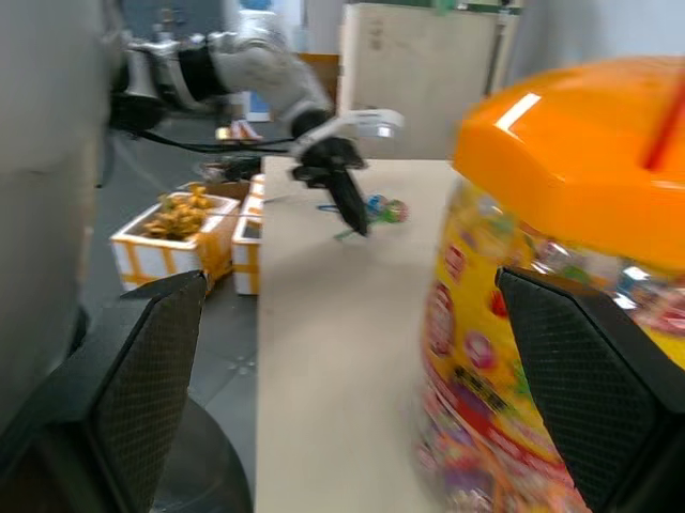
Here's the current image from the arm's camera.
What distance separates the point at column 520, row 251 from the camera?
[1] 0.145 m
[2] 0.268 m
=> [1]
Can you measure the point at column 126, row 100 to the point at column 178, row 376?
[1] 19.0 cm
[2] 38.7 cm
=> [2]
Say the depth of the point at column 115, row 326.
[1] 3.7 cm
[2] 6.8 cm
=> [2]
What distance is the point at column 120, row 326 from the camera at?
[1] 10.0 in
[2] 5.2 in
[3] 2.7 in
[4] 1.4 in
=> [3]
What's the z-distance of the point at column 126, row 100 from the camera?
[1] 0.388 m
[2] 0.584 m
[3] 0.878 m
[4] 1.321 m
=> [1]
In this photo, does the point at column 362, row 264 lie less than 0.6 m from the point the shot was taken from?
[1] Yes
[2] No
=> [1]
